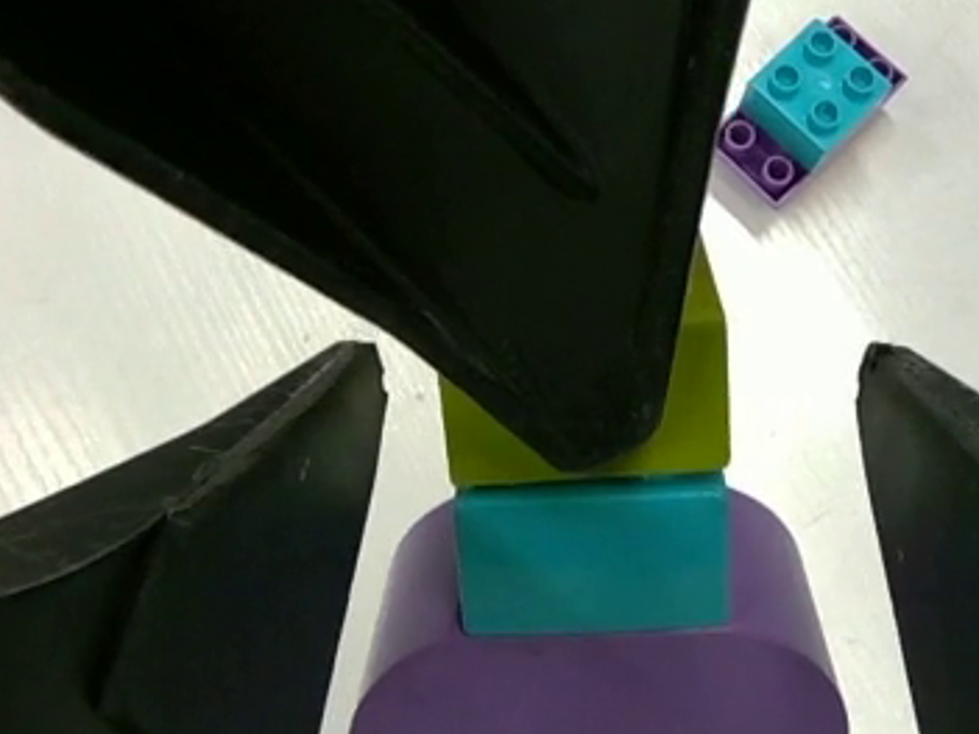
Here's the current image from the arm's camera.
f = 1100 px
A list sorted from nearest to farthest from the camera puts the purple brick located at (757, 160) before the cyan brick located at (609, 553). Is that order wrong or correct?
Options: wrong | correct
wrong
To centre the purple brick located at (757, 160) in the shot, which way should the camera pan, left or right?
Options: left | right
right
